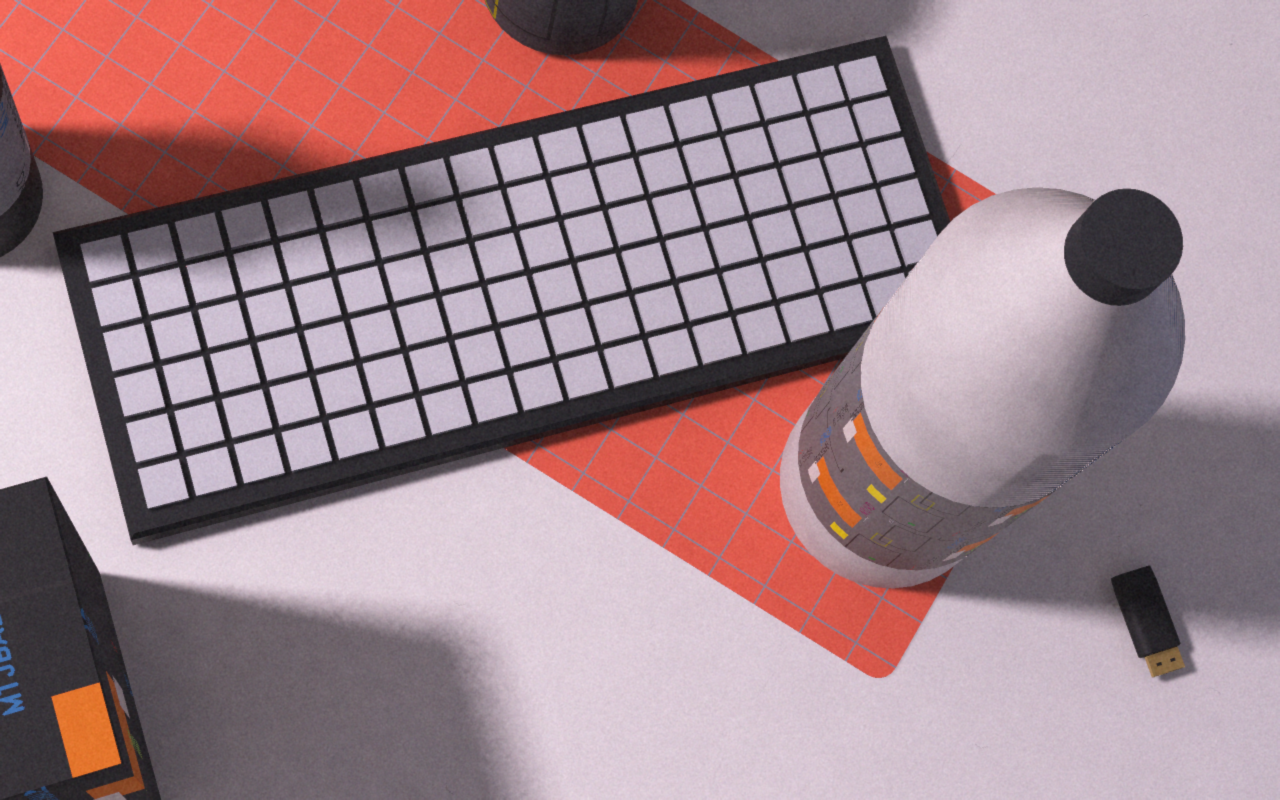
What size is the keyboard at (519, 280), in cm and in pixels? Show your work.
True size ≈ 35.7 cm
Edge pixels: (92, 389), (934, 175)
Size in pixels = sqrt((934 - 92)^2 + (389 - 175)^2) = 869 px
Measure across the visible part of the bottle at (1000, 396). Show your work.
True size ≈ 8.8 cm
Edge pixels: (909, 273), (1065, 482)
Size in pixels = sqrt((1065 - 909)^2 + (482 - 273)^2) = 261 px
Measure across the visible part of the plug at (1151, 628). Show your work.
True size ≈ 4.3 cm
Edge pixels: (1130, 571), (1167, 672)
Size in pixels = sqrt((1167 - 1130)^2 + (672 - 571)^2) = 108 px
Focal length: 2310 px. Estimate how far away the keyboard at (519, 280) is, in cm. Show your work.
Depth = focal length * true size / size in pixels = 2310 * 35.7 / 869 = 94.9 cm
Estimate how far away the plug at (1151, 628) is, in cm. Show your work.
Depth = focal length * true size / size in pixels = 2310 * 4.3 / 108 = 92.0 cm
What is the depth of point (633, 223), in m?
0.95
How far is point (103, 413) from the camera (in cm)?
90.4
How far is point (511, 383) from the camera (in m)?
0.93
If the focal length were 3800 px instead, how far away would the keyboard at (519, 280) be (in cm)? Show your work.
Depth = focal length * true size / size in pixels = 3800 * 35.7 / 869 = 156.1 cm
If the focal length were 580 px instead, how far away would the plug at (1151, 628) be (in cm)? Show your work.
Depth = focal length * true size / size in pixels = 580 * 4.3 / 108 = 23.1 cm
